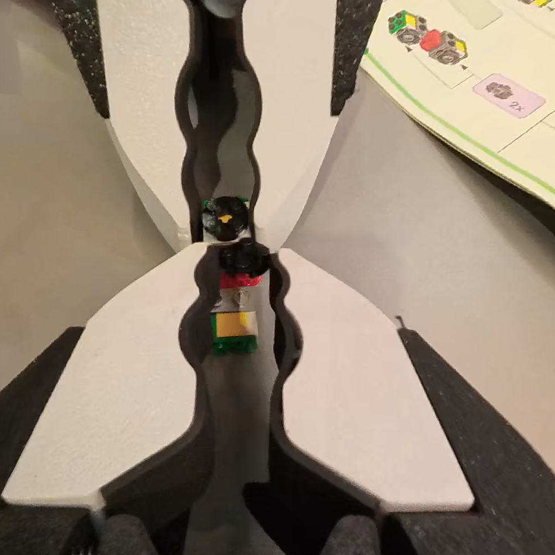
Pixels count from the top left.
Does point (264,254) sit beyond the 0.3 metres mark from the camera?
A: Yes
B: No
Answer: B
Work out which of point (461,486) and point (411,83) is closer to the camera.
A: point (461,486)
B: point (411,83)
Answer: A
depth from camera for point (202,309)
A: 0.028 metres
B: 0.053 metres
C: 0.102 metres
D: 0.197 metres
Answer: C
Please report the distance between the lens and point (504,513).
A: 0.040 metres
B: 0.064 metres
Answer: B
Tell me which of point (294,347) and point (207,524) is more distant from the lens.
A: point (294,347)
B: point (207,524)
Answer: B
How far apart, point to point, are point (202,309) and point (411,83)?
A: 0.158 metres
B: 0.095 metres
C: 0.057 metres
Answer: A
